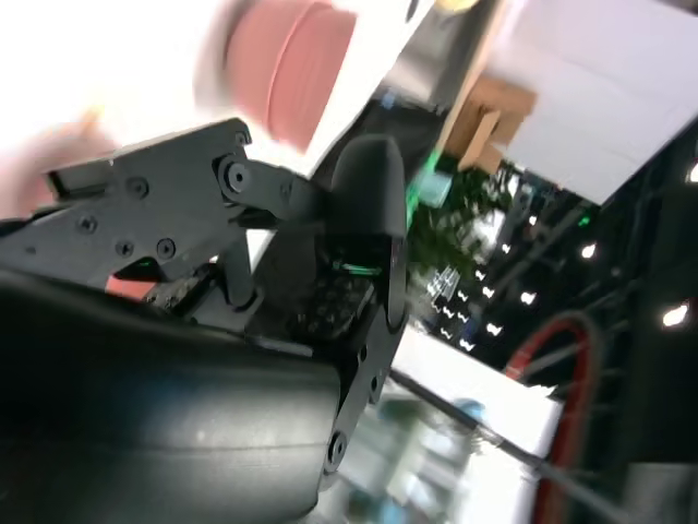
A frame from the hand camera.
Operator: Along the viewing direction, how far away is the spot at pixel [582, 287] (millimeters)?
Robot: 4478 mm.
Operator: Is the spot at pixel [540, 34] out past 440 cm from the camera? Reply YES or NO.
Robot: NO.
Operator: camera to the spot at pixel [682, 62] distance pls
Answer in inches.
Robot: 75.6 in.
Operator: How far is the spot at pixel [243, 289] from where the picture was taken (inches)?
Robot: 5.2 in.
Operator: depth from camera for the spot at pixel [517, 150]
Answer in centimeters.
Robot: 258.0 cm.
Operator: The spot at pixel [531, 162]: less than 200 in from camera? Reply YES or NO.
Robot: YES.
